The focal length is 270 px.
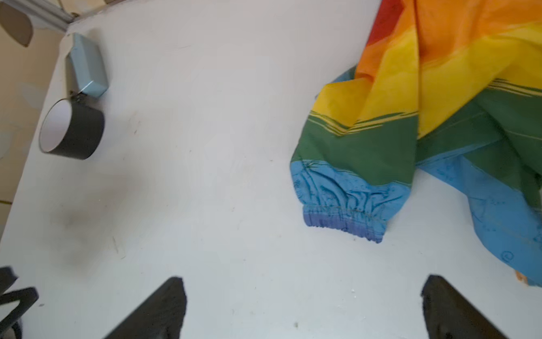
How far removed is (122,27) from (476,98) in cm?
61.3

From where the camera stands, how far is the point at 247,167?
333 millimetres

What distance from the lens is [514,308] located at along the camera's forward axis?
190 mm

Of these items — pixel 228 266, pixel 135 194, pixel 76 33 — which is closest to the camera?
pixel 228 266

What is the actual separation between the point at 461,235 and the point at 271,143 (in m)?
0.20

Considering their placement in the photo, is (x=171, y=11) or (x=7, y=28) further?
(x=7, y=28)

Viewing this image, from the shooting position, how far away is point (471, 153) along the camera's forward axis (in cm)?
18.8

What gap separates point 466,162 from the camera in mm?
192

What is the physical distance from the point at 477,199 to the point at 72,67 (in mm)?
641

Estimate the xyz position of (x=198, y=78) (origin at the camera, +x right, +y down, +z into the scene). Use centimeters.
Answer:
(-10.5, -12.8, 40.6)

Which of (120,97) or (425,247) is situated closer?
(425,247)

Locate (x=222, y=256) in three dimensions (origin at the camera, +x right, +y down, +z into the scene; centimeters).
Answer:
(-5.2, 9.0, 32.7)

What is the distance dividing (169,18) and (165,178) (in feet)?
0.89

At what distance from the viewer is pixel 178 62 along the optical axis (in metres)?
0.44

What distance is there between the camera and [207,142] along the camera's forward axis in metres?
0.37

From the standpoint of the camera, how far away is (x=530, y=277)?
170 mm

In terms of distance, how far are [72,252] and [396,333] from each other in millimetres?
466

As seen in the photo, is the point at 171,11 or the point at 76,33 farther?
the point at 76,33

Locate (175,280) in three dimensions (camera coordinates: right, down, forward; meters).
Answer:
(-0.031, 0.034, 0.099)

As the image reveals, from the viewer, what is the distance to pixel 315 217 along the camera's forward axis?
265 millimetres

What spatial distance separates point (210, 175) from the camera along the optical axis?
0.36 meters

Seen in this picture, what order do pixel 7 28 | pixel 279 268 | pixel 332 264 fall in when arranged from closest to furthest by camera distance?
pixel 332 264 < pixel 279 268 < pixel 7 28

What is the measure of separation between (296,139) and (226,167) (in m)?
0.10
